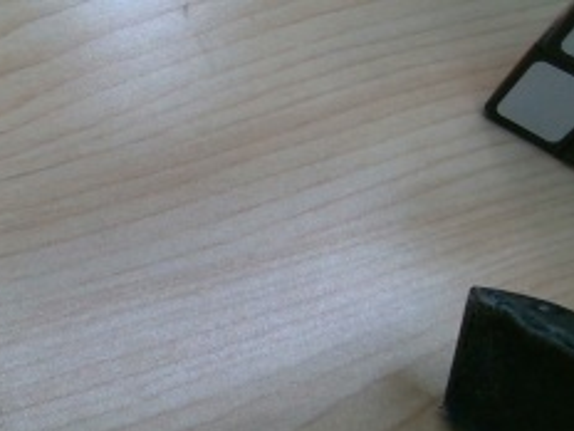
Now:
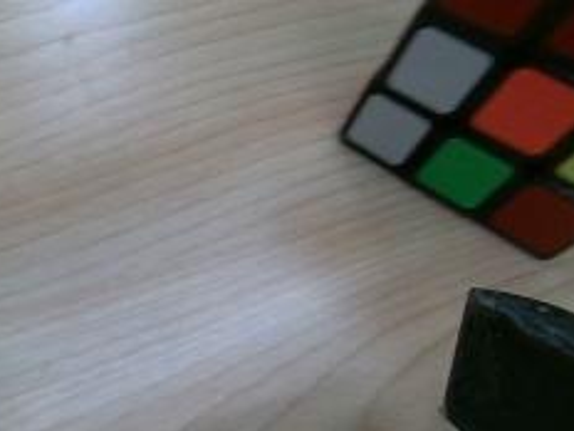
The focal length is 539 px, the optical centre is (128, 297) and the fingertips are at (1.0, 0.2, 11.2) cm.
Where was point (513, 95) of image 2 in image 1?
out of view
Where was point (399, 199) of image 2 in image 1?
[556, 180]
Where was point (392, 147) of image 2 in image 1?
[552, 122]
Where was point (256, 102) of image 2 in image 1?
[390, 74]
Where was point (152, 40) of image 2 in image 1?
[274, 9]
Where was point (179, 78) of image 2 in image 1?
[304, 48]
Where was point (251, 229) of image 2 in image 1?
[386, 209]
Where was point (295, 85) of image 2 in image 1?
[434, 55]
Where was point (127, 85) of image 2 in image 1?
[249, 56]
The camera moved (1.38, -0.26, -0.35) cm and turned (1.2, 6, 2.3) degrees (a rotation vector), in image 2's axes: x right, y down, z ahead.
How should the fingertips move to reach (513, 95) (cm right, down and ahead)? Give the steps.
Same point in image 1: out of view, so can't triangulate
Estimated depth ~ 10.1 cm
Right of the camera = (x - centre x) * depth / focal length = (513 - 128) * 10.1 / 539 = 7.2 cm
Down from the camera = (y - centre y) * depth / focal length = (95 - 297) * 10.1 / 539 = -3.8 cm
Offset = (right, down, depth) - fingertips = (7.2, -3.8, 10.1) - (1.0, 0.2, 11.2) = (6.2, -4.0, -1.1) cm
Between the fingers? no
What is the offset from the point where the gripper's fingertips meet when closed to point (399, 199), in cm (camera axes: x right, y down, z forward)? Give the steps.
Same point in image 1: (556, 180)
Lens distortion: small
Corrected for the turn = (556, 180) rotated by (-1.2, -6, -2.3) degrees = (465, 185)
Parallax in x = 465 - 399 = 66 px
Pixels from centre = 465 - 128 = 337 px
Depth = (focal length * move right - pixels from centre * move ahead) / parallax = (539 * 1.38 - 337 * (-0.35)) / 66 = (743.82 - (-117.95)) / 66 = 861.77 / 66 = 13.1 cm
Right of the camera = (x - centre x) * depth / focal length = (399 - 128) * 13.1 / 539 = 6.6 cm
Down from the camera = (y - centre y) * depth / focal length = (199 - 297) * 13.1 / 539 = -2.4 cm
Offset = (right, down, depth) - fingertips = (6.6, -2.4, 13.1) - (1.0, 0.2, 11.2) = (5.6, -2.6, 1.9) cm
Between the fingers? no
